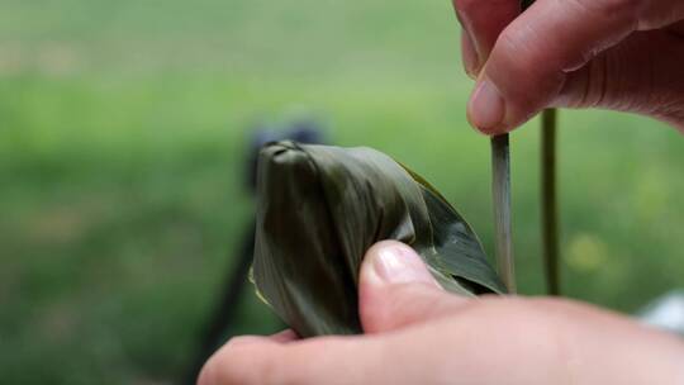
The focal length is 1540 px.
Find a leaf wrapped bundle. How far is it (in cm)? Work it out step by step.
Pixel: (343, 228)
Endpoints: (257, 223), (480, 243)
Span in pixels = sqrt((480 - 257)^2 + (243 - 223)^2) = 224 px
True span ≈ 6.8 cm
Depth = focal length * true span / span in pixels = 1540 * 6.8 / 224 = 46.8 cm
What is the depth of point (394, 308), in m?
0.445
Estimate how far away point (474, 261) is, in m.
0.501
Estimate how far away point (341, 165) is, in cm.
46.6
